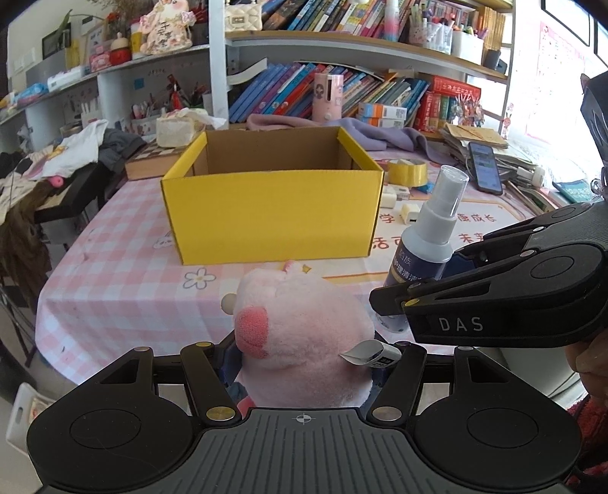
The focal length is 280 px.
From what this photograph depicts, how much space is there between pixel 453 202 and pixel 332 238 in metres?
0.203

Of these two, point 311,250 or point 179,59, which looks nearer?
point 311,250

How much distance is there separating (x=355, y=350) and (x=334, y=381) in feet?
0.046

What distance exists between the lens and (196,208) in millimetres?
282

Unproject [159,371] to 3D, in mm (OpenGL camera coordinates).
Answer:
(-50, -37, -82)

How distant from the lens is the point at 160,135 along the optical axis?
539 mm

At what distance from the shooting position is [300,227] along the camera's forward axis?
314 millimetres

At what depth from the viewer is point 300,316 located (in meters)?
0.102

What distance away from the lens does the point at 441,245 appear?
0.145 m

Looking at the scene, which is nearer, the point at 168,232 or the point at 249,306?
the point at 249,306

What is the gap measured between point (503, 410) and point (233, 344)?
0.094 m

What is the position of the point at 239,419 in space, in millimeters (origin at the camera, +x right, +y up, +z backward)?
(-16, -37, -58)

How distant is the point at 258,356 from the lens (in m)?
0.097

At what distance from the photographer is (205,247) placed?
1.035 ft

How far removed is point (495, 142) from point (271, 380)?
0.828 meters

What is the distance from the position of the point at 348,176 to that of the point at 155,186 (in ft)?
1.416

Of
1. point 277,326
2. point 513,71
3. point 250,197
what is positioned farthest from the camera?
point 513,71

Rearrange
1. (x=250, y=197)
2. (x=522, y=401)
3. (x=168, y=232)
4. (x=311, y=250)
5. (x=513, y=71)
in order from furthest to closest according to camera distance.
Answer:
(x=513, y=71)
(x=168, y=232)
(x=311, y=250)
(x=250, y=197)
(x=522, y=401)

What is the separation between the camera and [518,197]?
0.562 metres

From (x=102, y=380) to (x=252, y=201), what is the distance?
242 millimetres

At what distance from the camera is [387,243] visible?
1.252 feet

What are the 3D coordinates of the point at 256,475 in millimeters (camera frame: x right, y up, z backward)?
(-9, -40, -41)
